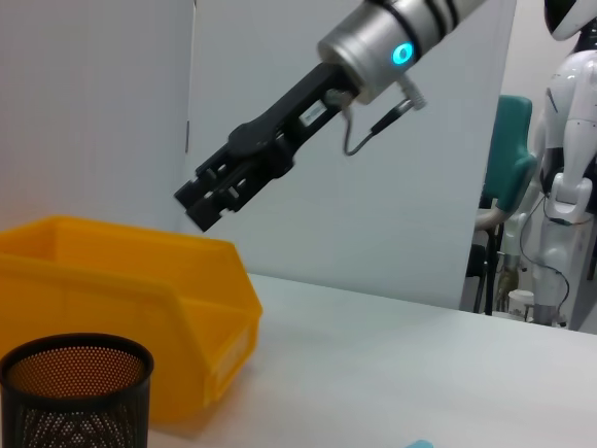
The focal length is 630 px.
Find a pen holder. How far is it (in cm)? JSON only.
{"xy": [74, 388], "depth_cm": 39.1}
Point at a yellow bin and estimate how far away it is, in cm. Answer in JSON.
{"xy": [172, 293], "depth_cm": 44.3}
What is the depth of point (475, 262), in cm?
238.1
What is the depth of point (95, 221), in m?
0.598
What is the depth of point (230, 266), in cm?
56.8
